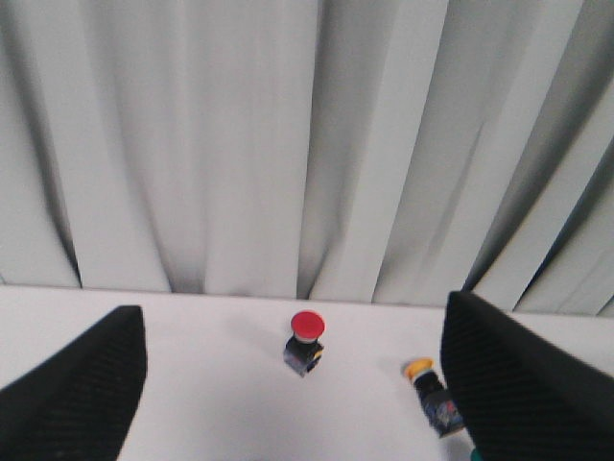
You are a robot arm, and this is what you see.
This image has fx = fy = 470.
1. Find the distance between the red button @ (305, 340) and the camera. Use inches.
Approx. 20.7 in
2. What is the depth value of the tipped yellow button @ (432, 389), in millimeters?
Approx. 535 mm
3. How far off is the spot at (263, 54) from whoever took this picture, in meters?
Approx. 0.410 m
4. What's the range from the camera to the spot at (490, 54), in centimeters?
Approx. 42.3 cm
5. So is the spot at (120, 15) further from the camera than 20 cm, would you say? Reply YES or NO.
YES
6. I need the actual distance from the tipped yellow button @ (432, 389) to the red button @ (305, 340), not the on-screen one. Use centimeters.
Approx. 15.4 cm
